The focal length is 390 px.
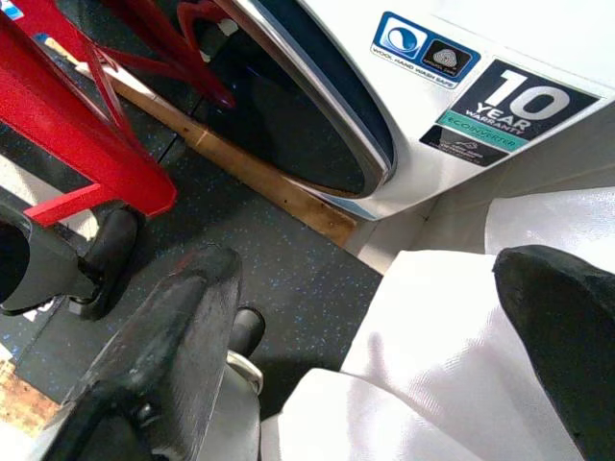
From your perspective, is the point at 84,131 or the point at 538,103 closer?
the point at 538,103

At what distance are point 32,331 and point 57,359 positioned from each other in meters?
0.062

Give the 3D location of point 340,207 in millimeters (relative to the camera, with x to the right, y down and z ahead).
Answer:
(61, -34, 718)

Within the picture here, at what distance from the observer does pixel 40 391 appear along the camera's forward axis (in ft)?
2.039

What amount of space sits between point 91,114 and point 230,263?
0.424 metres

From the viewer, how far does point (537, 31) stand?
0.140 m

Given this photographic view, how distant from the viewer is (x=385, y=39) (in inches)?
6.95

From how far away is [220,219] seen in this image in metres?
0.651

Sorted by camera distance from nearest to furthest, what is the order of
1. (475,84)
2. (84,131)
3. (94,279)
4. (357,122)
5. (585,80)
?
(585,80) → (475,84) → (357,122) → (84,131) → (94,279)

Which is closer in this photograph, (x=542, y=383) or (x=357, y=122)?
(x=542, y=383)

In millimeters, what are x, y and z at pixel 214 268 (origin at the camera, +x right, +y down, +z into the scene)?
(-19, 9, 79)

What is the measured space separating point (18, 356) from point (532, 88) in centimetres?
77.4

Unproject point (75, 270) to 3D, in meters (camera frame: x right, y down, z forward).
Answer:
(-0.292, 0.055, 0.489)

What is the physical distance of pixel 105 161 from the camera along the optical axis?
468 mm

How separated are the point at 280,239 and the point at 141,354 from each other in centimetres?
59.4

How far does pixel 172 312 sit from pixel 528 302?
0.249 feet

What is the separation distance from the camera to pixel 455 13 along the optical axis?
0.147 metres

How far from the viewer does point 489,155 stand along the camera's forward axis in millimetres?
232

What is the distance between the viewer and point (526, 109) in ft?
0.593

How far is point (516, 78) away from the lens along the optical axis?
165 millimetres

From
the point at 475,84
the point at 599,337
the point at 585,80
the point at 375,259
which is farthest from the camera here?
the point at 375,259

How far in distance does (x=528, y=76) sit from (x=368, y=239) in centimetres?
64.2

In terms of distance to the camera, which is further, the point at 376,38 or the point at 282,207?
the point at 282,207
